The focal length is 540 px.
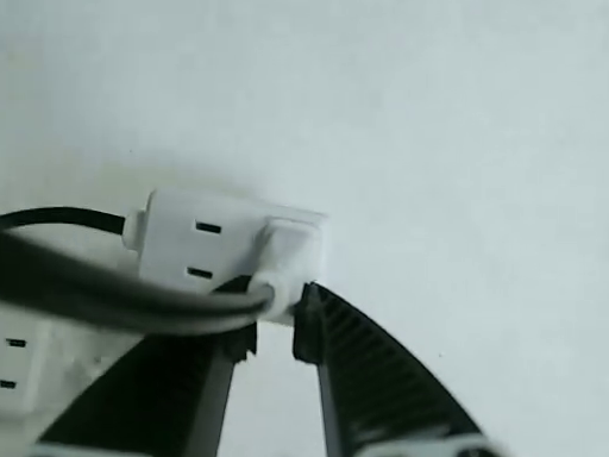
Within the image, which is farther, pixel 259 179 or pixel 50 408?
pixel 259 179

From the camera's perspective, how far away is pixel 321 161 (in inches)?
8.26

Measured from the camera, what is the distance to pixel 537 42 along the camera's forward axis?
0.222 m

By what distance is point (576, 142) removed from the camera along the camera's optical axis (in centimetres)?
21.6

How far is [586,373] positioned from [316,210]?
0.112 meters

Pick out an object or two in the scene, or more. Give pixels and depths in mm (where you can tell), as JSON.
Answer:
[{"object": "white outlet socket", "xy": [196, 250], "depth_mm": 155}, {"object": "white two-prong plug", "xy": [292, 257]}]

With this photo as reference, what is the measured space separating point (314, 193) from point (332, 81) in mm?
46

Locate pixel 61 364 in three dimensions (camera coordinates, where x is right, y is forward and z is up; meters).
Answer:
(-0.078, 0.173, -0.044)

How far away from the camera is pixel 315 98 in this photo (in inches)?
8.43

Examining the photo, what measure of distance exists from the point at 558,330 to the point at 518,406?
31 millimetres

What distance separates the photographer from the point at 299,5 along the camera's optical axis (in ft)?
0.718

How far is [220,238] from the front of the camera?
0.154m

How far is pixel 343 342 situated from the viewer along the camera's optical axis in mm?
112

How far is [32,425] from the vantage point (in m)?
0.178

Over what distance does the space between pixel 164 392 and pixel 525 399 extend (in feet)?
0.487

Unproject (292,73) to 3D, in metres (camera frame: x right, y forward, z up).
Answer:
(-0.005, 0.214, 0.062)

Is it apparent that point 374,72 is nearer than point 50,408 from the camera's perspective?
No
